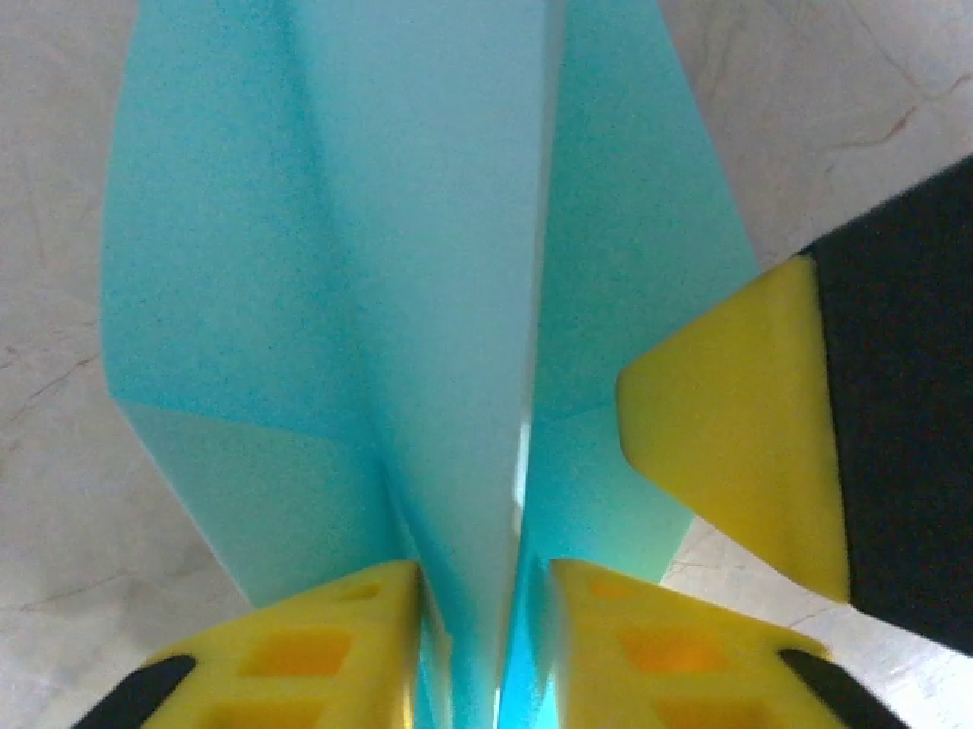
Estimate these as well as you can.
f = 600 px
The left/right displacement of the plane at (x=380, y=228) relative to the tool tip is 17 mm left.
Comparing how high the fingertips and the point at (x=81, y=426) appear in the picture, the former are lower.
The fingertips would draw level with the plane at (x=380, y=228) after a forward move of 29 mm.
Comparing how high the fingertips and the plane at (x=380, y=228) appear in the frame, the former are lower.
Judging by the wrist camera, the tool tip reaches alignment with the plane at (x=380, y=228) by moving up.
